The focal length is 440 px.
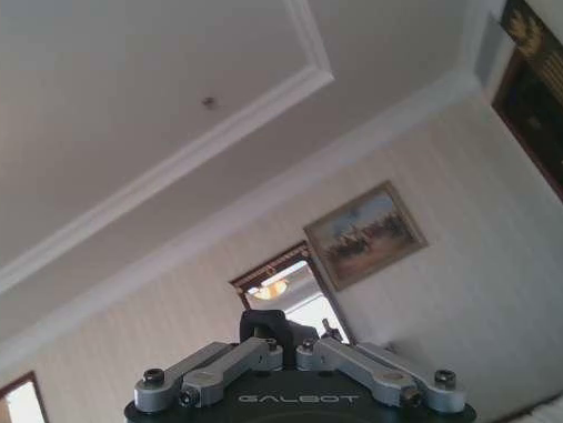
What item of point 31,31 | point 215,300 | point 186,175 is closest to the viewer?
point 31,31

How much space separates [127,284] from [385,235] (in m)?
2.362

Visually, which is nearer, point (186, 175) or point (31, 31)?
point (31, 31)

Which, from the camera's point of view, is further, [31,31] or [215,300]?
[215,300]

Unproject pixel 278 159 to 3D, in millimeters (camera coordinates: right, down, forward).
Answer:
(-28, -406, 3444)

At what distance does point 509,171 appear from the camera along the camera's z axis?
10.762ft

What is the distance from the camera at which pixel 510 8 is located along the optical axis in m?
2.445

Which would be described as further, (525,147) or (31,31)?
(525,147)

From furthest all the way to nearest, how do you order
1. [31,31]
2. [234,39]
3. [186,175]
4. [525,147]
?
[525,147] → [186,175] → [234,39] → [31,31]

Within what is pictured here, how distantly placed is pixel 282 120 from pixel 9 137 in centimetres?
161.7

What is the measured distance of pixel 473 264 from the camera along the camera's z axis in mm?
3221

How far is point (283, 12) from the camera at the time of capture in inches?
88.45

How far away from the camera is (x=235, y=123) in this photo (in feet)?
9.368

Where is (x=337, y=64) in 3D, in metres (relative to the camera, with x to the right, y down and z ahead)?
(0.332, -0.878, 2.669)

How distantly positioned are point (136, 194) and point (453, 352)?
2.525 m

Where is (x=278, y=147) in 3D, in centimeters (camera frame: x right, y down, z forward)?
(-2.6, -47.3, 325.3)

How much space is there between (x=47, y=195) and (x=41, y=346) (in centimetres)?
229.3

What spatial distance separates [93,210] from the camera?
299.2 cm

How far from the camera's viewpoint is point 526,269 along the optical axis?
311.8 centimetres

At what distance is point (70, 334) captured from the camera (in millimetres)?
4062

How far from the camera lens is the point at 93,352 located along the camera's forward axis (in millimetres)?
3949

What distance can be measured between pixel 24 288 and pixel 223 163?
1.890 meters

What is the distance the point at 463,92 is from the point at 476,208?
0.923 metres
